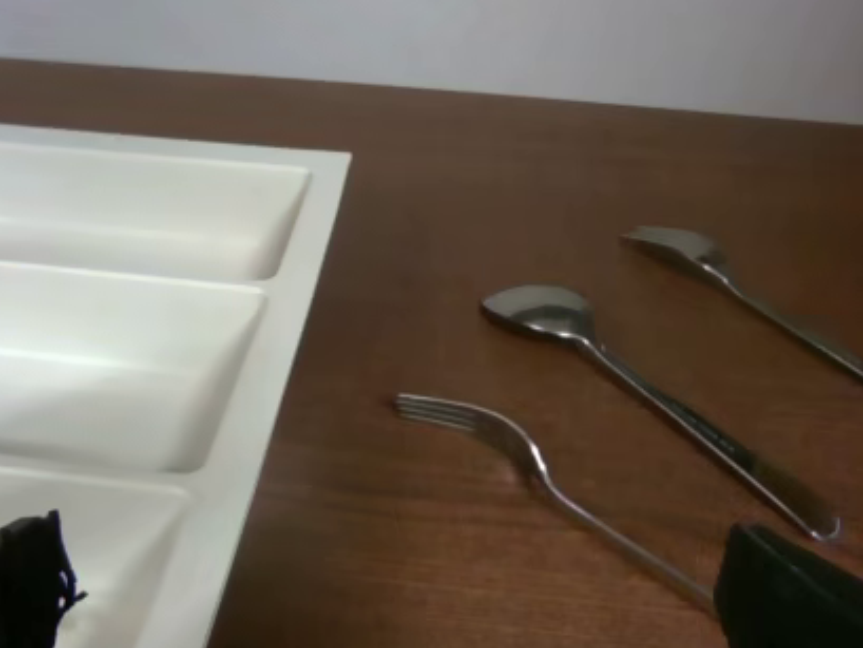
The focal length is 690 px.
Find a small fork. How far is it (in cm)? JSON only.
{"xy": [492, 429], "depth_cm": 30.4}
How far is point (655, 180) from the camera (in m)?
0.485
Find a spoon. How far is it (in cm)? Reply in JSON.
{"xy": [541, 309], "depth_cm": 35.4}
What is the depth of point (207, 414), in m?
0.304
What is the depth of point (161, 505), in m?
0.220
